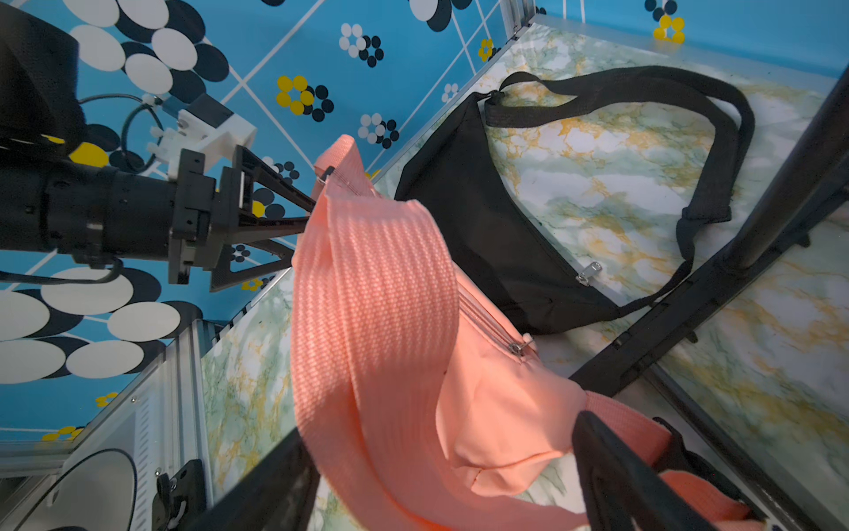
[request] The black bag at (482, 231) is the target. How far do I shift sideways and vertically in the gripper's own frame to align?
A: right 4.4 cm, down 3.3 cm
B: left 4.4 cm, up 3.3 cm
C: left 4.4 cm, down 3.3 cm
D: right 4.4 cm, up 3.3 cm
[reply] A
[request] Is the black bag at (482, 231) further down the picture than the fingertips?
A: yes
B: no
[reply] B
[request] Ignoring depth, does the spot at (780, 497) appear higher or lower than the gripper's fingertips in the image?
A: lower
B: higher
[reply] A
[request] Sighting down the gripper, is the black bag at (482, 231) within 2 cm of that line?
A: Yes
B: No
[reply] B
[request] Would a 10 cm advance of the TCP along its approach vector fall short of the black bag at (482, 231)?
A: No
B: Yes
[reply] B
